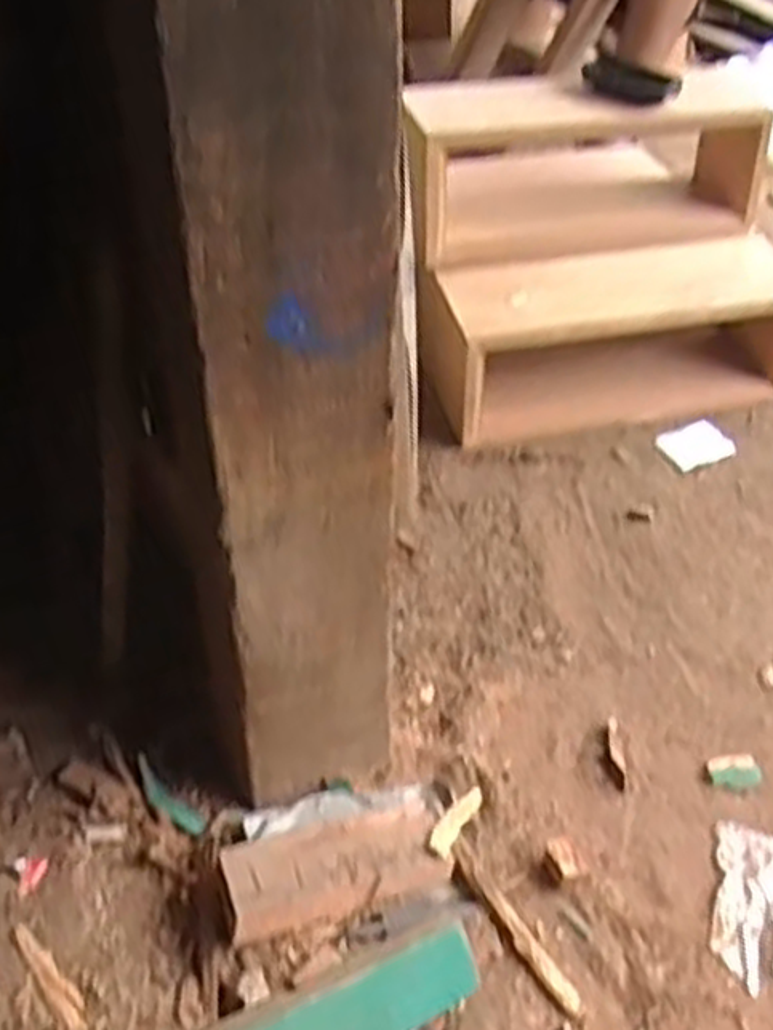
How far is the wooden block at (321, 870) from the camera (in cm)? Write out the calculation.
Opposite edges: (230, 919), (451, 863)
True size ≈ 16.4 cm
Size in pixels = √((451 - 230)² + (919 - 863)²) = 228 px
Focal length ≈ 1100 px
Depth = focal length · true size / size in pixels = 1100 · 16.4 / 228 = 79.1 cm
